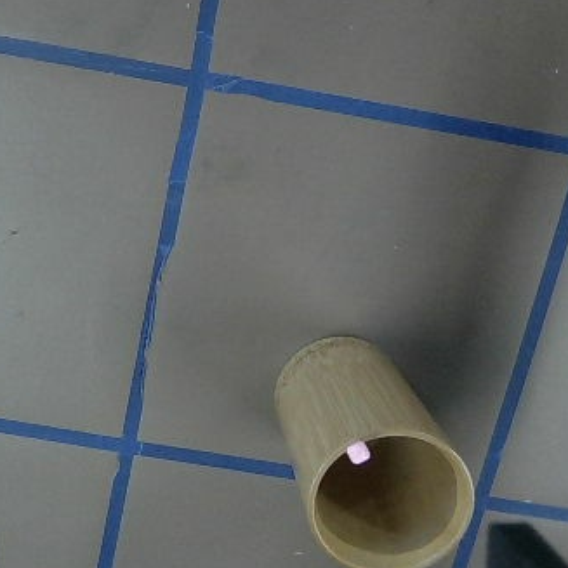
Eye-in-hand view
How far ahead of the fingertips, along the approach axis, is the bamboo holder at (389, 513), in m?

Around 0.274 metres to go.

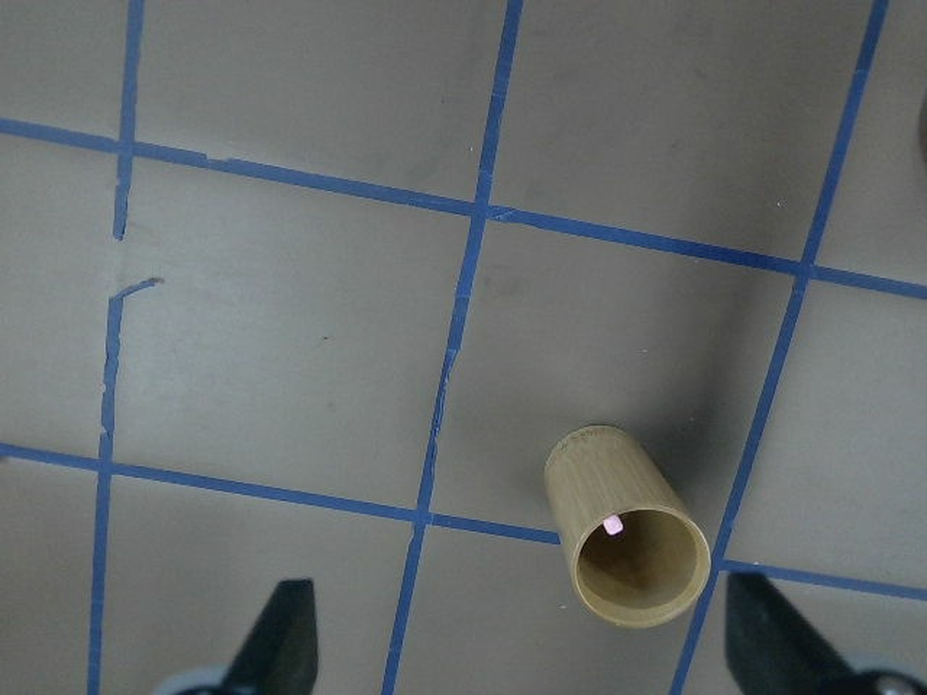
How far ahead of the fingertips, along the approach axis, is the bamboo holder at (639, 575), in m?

Around 0.271 metres to go.

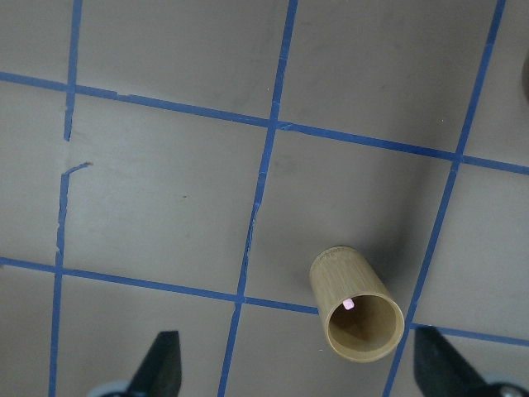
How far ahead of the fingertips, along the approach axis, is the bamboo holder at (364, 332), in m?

Around 0.270 metres to go.

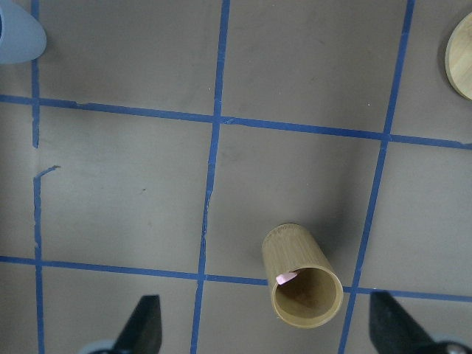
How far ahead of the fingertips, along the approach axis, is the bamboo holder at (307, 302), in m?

Around 0.265 metres to go.

